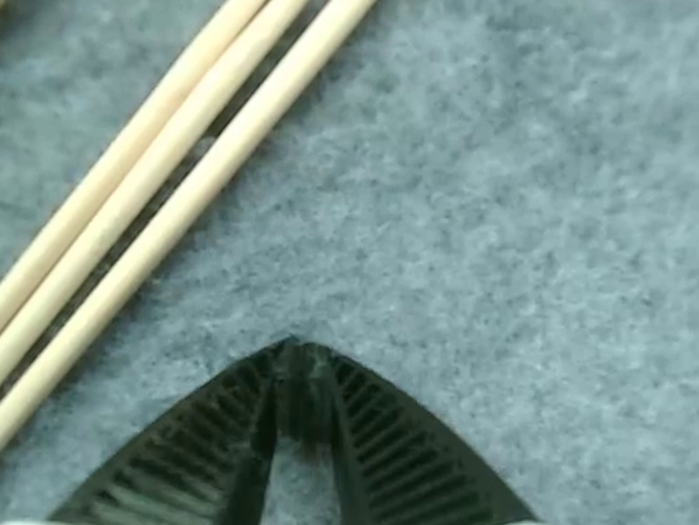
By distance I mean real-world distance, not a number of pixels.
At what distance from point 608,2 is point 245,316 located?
0.084 metres

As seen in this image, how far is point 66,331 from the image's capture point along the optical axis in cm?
11.2

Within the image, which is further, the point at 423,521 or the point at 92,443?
the point at 92,443

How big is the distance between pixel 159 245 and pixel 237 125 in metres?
0.025

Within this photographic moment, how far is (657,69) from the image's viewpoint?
0.344 feet

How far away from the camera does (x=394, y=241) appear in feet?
0.368

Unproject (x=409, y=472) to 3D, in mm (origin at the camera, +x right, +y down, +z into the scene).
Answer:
(9, 30, 89)

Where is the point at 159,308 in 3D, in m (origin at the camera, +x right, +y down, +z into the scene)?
(-0.036, 0.009, 0.116)

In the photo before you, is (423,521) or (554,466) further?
(554,466)

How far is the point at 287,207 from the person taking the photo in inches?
4.40

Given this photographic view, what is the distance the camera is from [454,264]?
0.112 meters

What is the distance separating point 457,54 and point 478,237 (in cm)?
3.2

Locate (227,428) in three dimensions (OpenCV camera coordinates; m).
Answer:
(-0.019, 0.026, 0.096)

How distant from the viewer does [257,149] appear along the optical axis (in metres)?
0.110

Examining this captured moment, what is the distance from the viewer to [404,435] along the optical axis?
0.096m

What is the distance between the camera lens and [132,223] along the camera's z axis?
0.365 feet

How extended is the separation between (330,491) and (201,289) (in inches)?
1.82

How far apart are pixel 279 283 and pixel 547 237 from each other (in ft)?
0.162

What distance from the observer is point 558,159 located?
108mm

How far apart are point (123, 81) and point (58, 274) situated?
36 mm

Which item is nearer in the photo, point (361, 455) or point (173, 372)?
point (361, 455)
